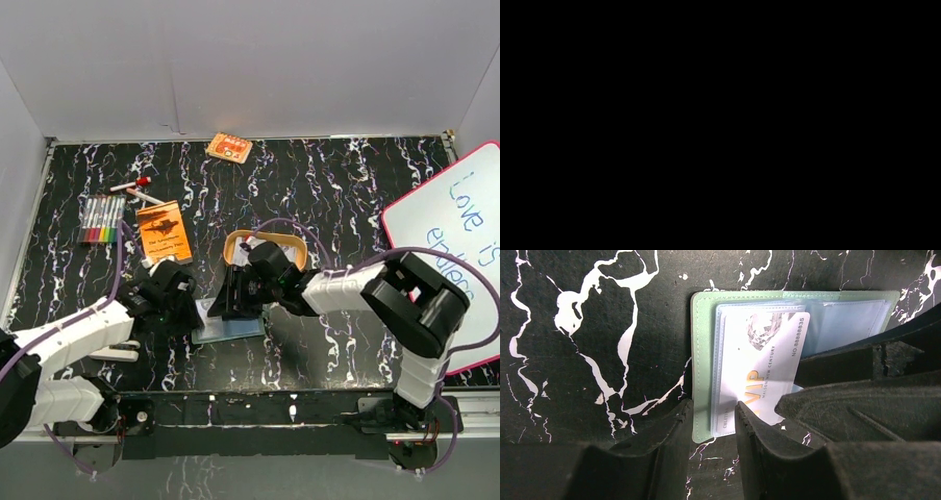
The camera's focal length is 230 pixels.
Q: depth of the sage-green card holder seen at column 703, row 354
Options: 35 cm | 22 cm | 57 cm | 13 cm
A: 13 cm
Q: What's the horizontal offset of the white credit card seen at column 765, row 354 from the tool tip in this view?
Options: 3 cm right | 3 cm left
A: 3 cm right
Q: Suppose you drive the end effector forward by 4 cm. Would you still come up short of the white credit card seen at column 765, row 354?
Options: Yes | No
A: No
